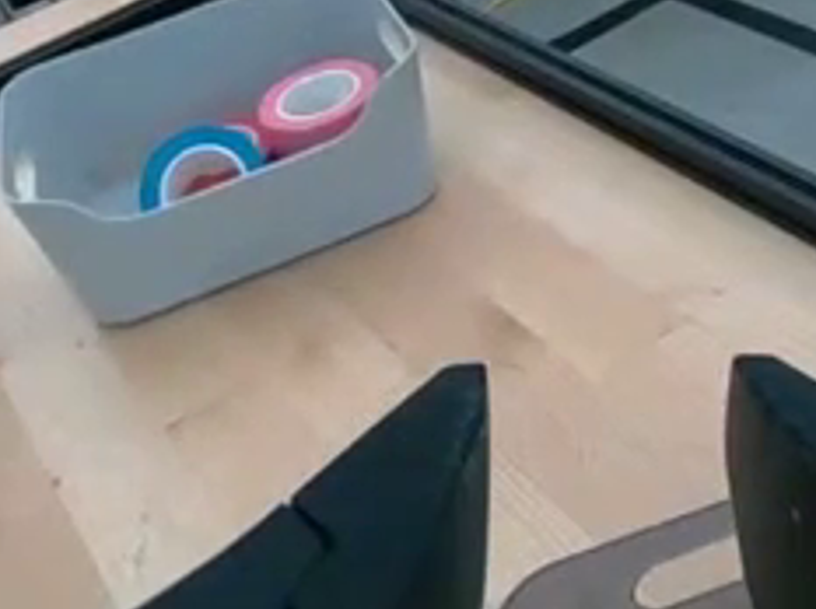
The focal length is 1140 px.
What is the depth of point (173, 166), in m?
0.538
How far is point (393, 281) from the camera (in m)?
0.512
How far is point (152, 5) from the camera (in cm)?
78.5
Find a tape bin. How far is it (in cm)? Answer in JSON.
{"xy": [96, 103], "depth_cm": 59.2}
